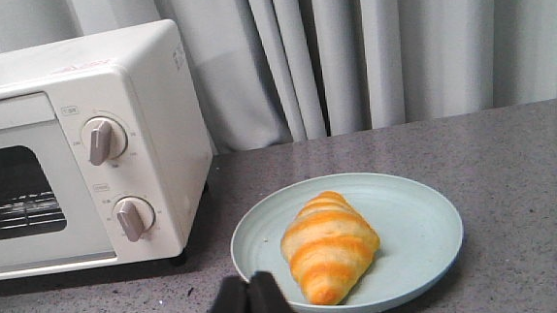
Which image direction, right or left, takes a centred tool away from the pale blue plate at x=422, y=220?
Left
Sweeping sideways from the photo's centre, which direction gets you to the pale blue plate at x=422, y=220 before you hit the edge, right or left?
Right
